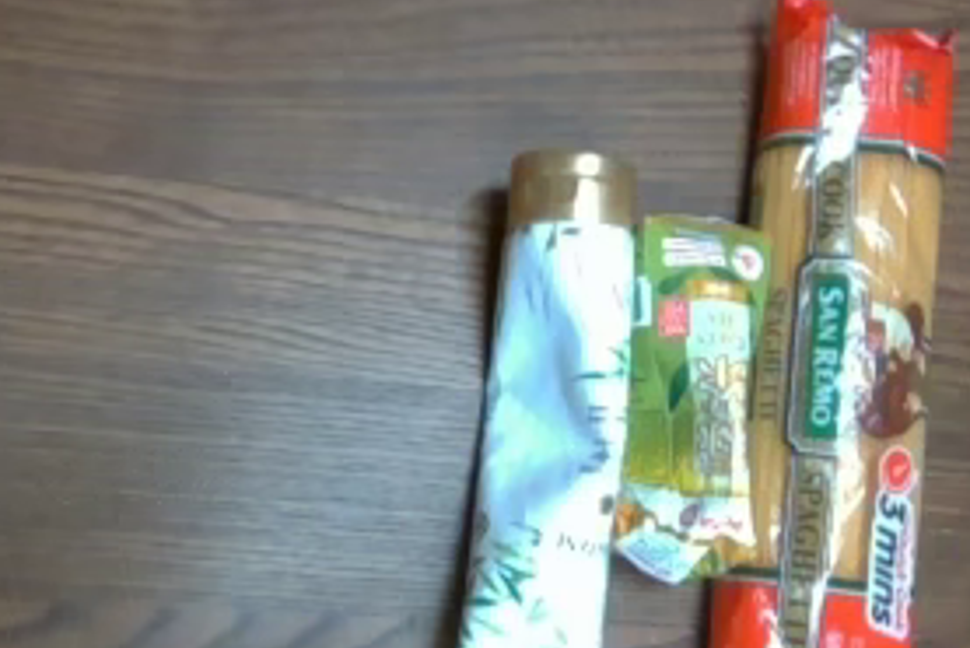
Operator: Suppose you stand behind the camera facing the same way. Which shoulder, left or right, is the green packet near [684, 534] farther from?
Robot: Left.
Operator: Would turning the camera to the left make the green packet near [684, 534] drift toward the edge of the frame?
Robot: Yes.
